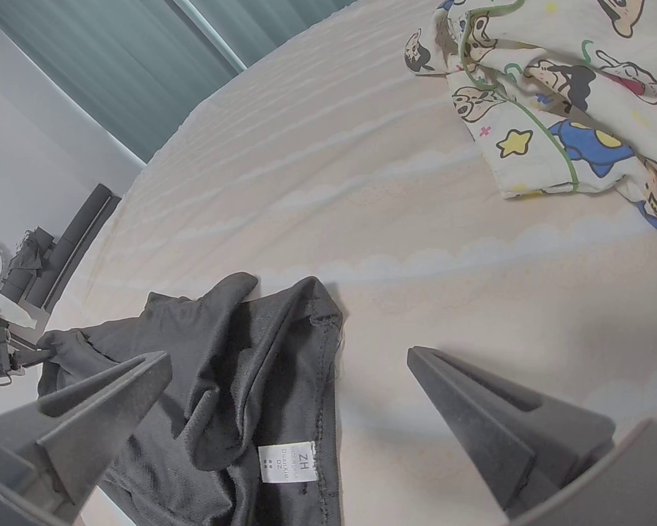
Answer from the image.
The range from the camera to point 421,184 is 6.6 inches.
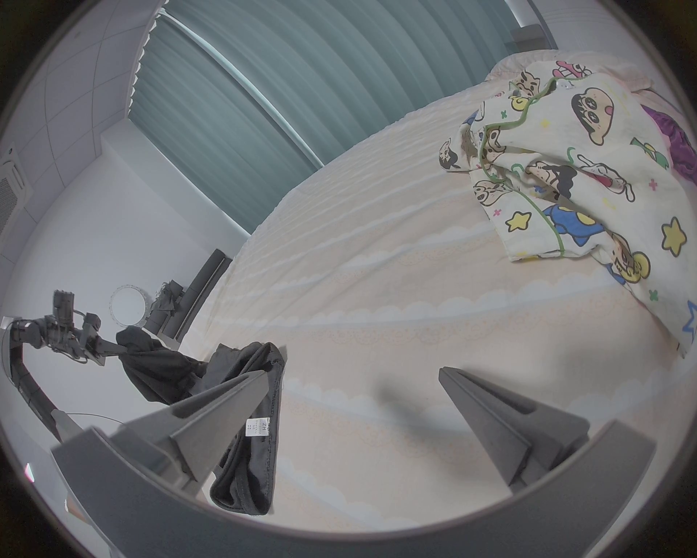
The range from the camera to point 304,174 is 62.0 inches.
